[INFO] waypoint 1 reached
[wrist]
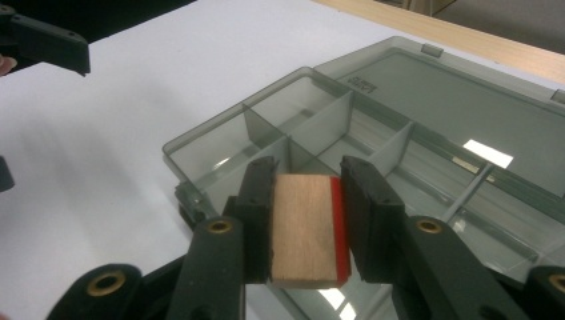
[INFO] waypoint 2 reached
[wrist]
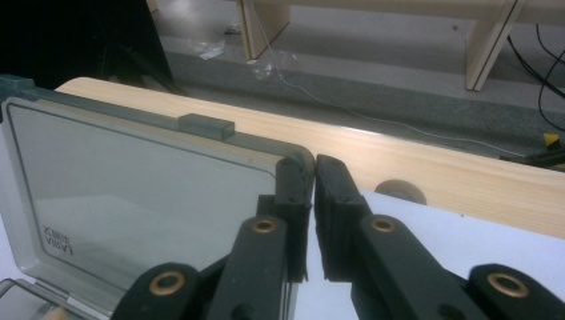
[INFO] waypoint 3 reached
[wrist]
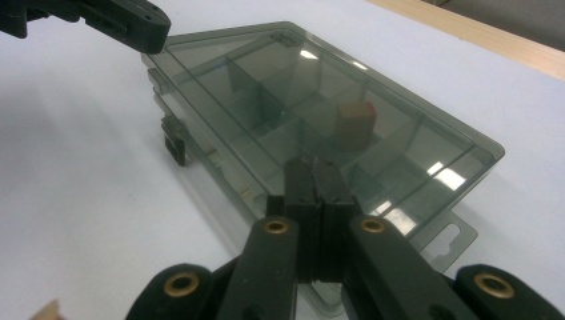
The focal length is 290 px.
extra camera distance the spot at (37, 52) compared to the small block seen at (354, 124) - 0.131 m
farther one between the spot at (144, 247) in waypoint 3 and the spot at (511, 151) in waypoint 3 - The spot at (511, 151) in waypoint 3
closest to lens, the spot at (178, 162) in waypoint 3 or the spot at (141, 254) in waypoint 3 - The spot at (141, 254) in waypoint 3
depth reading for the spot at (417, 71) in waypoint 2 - 1.561 m
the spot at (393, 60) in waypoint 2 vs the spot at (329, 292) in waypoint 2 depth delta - 1.439 m
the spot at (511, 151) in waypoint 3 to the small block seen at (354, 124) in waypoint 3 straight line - 0.131 m
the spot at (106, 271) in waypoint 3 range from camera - 0.176 m
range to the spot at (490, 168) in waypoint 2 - 0.299 m
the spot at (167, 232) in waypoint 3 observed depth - 0.191 m
